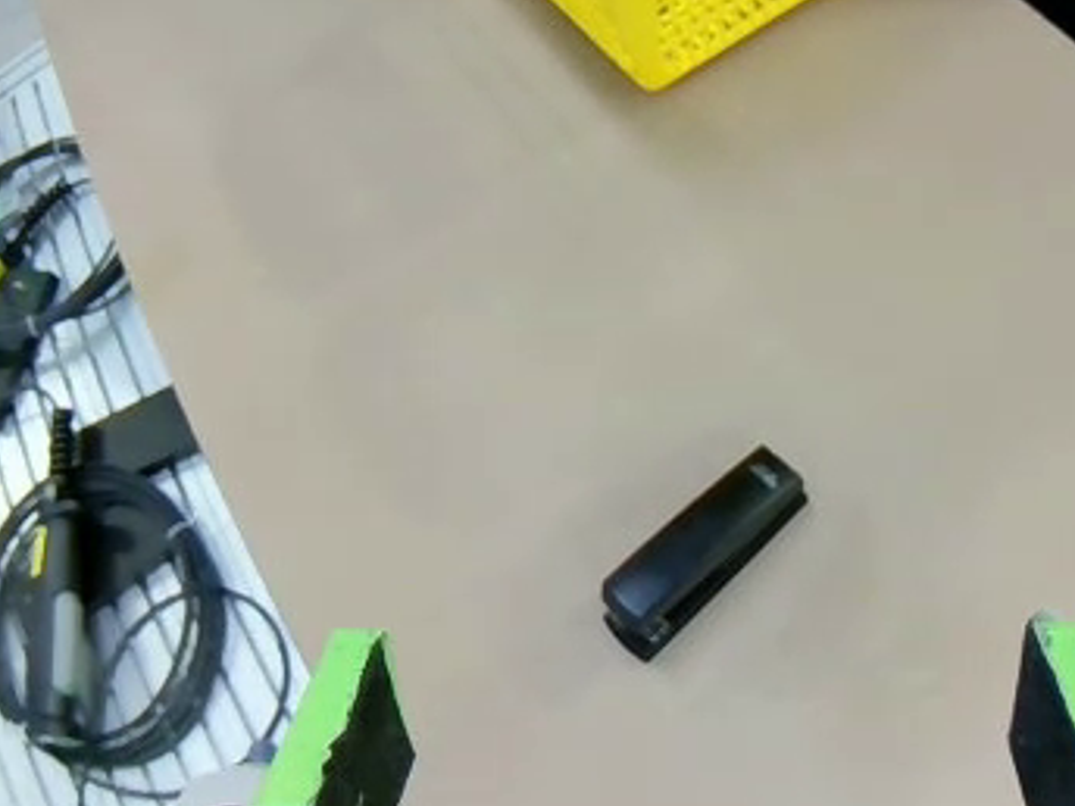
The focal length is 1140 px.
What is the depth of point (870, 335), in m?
0.62
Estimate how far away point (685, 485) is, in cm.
59.2
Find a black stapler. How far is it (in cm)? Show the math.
Pixel: (698, 548)
Endpoints: (613, 634), (785, 462)
Size in pixels = √((785 − 613)² + (634 − 462)²) = 243 px
Actual size ≈ 11.8 cm
Distance from the camera = focal length × actual size ÷ size in pixels = 1140 × 11.8 ÷ 243 = 55.4 cm
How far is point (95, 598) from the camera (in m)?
0.74
